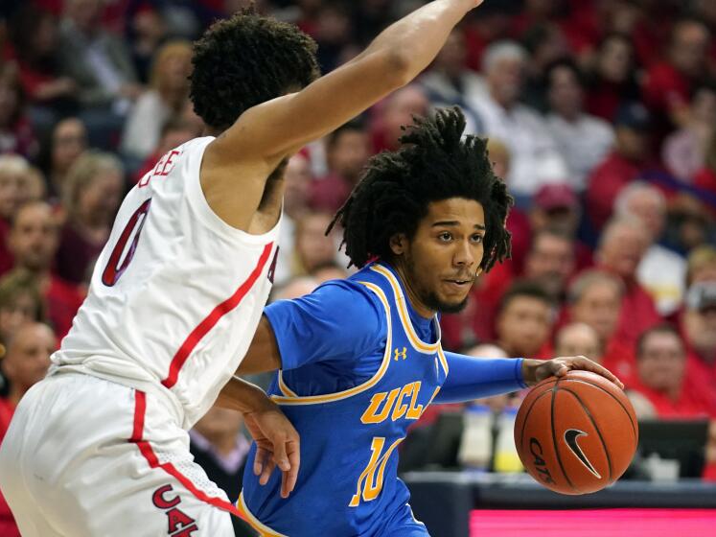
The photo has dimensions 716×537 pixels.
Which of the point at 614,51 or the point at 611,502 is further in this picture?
the point at 614,51

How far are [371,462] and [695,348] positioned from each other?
9.66 m

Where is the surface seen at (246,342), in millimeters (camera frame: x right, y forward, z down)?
(-271, 6166, 181)

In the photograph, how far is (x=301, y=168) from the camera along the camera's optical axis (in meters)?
16.6

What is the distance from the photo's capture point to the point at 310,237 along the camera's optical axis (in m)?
15.3

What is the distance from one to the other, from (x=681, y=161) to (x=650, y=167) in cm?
32

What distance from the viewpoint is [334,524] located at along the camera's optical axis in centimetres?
707

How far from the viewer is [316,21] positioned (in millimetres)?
21436

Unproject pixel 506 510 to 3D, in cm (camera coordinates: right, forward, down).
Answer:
(59, 1004, 96)

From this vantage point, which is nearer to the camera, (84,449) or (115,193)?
(84,449)

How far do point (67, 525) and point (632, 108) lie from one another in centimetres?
1721

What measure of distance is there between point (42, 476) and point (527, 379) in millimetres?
2622

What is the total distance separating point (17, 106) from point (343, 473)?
34.9 feet

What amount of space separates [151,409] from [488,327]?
34.6 ft

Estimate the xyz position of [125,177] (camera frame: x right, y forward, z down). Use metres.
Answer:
(-1.50, 16.26, -0.58)

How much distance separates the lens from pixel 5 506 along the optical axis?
10849mm

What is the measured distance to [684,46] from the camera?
23.5 metres

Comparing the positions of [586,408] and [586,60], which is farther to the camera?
[586,60]

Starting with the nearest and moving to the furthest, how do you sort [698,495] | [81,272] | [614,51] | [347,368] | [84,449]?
[84,449], [347,368], [698,495], [81,272], [614,51]

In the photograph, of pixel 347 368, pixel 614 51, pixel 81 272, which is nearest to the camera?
pixel 347 368

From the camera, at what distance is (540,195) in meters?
18.8

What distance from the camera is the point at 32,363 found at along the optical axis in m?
12.0

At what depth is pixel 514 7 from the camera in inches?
985
